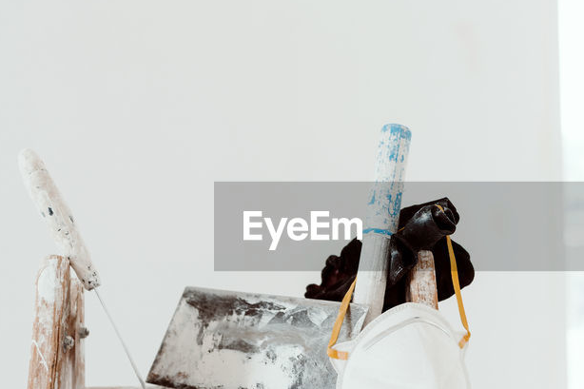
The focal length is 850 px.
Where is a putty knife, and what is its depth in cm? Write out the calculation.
Pixel: (254, 349)
Edge pixels: (162, 344), (352, 335)
Apparent size = sqrt((352 - 162)**2 + (344 - 335)**2) = 190 px
Physical size ~ 16.9 cm
Distance from the camera = focal length * physical size / apparent size = 850 * 16.9 / 190 = 75.6 cm
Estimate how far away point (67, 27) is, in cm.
113.9
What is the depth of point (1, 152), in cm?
111.0
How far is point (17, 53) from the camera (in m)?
1.119
